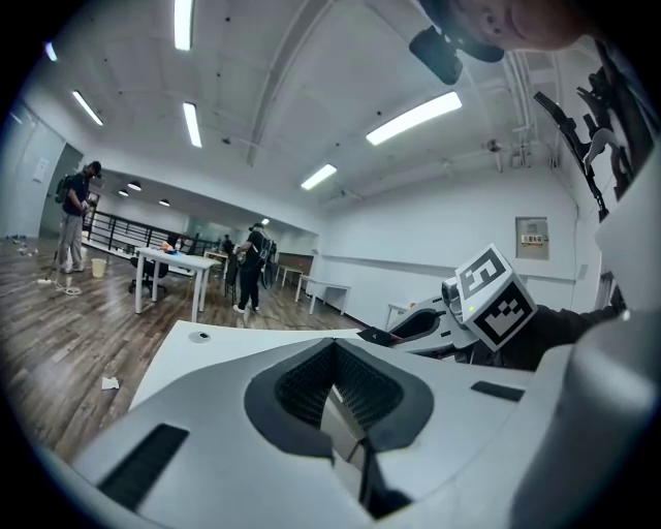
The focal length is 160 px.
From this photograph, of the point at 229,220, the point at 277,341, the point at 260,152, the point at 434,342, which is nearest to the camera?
the point at 434,342

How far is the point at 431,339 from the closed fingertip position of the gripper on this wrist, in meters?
0.12

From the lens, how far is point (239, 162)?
3.41 metres

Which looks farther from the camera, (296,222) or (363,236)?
(296,222)

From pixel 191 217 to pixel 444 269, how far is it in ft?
20.83

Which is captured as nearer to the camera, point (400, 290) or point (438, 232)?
point (438, 232)

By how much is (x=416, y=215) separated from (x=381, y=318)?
2.12m

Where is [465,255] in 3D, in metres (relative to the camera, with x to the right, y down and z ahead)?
(1.965, -0.103, 1.910)

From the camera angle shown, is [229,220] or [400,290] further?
[229,220]

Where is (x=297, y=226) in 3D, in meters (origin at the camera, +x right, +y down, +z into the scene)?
(-1.082, -1.119, 4.728)

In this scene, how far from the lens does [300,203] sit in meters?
4.62

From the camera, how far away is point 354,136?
234.4 cm

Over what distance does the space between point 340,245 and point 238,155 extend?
12.442ft

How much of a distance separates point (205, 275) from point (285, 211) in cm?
314.6

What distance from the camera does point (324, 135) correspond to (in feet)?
8.08

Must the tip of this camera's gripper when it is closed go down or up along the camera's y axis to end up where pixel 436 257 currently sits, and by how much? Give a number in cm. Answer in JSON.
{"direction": "up", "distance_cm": 13.3}

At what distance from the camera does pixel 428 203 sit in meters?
2.52

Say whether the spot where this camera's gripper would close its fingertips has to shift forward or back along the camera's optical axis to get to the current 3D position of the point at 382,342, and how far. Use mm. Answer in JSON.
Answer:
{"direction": "forward", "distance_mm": 92}

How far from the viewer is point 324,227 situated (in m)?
5.22

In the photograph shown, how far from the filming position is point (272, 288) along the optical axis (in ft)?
15.12

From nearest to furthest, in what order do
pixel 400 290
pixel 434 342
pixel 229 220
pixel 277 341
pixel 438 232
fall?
1. pixel 434 342
2. pixel 277 341
3. pixel 438 232
4. pixel 400 290
5. pixel 229 220

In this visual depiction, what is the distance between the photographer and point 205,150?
2786 millimetres

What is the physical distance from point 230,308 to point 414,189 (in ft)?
13.34

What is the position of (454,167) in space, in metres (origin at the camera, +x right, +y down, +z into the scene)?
(2.093, -1.628, 2.024)

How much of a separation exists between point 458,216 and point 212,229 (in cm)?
610.2

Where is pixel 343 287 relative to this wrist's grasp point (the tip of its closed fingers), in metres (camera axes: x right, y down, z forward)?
(0.248, 0.551, 3.608)

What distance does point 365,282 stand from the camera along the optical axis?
3474 millimetres
